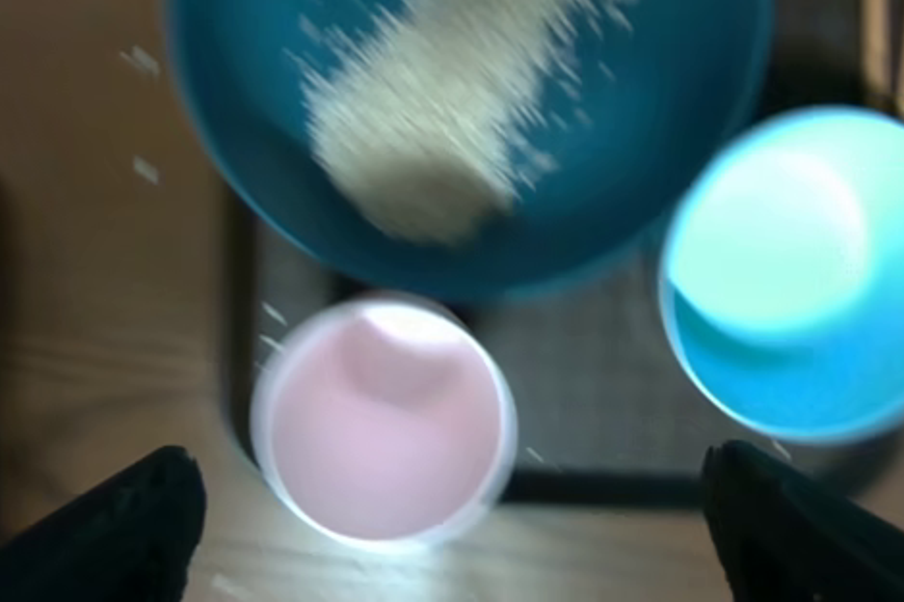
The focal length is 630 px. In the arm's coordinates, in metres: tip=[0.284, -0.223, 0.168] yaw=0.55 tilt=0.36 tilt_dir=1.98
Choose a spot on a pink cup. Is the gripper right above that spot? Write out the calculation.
Pink cup: at (380, 411)
Spot straight below the gripper: (426, 314)
Error right in the image ≈ -0.019 m
Error up in the image ≈ -0.050 m
Image right, in the arm's axes = (cos(yaw), sin(yaw)) = (cos(0.55), sin(0.55)) = (0.853, 0.523)
Image up, in the arm's axes = (-sin(yaw), cos(yaw)) = (-0.523, 0.853)
Move = error right × image right + error up × image up = -0.019 × (0.853, 0.523) + (-0.050) × (-0.523, 0.853) = (0.010, -0.053) m
New position = tip + move = (0.284, -0.223) + (0.010, -0.053) = (0.294, -0.276) m
Length of the move = √(0.010² + (-0.053)²) = 0.054 m
Lined up (within 0.02 m)? 0.054 ≥ 0.02, so no
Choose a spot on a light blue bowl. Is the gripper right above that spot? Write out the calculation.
Light blue bowl: at (825, 381)
Spot straight below the gripper: (426, 314)
Error right in the image ≈ 0.163 m
Error up in the image ≈ -0.032 m
Image right, in the arm's axes = (cos(yaw), sin(yaw)) = (cos(0.55), sin(0.55)) = (0.853, 0.523)
Image up, in the arm's axes = (-sin(yaw), cos(yaw)) = (-0.523, 0.853)
Move = error right × image right + error up × image up = 0.163 × (0.853, 0.523) + (-0.032) × (-0.523, 0.853) = (0.156, 0.058) m
New position = tip + move = (0.284, -0.223) + (0.156, 0.058) = (0.440, -0.165) m
Length of the move = √(0.156² + 0.058²) = 0.166 m
Lined up (within 0.02 m)? 0.166 ≥ 0.02, so no
